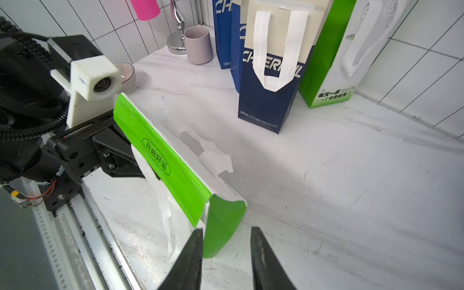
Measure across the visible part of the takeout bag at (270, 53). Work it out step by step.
True span: about 12.2 cm
Opposite edges: (244, 43), (306, 67)
Apparent span = sqrt((306 - 244)^2 + (67 - 43)^2) = 66 px
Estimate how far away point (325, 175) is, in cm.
37.3
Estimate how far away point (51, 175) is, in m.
0.38
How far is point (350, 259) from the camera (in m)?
0.29
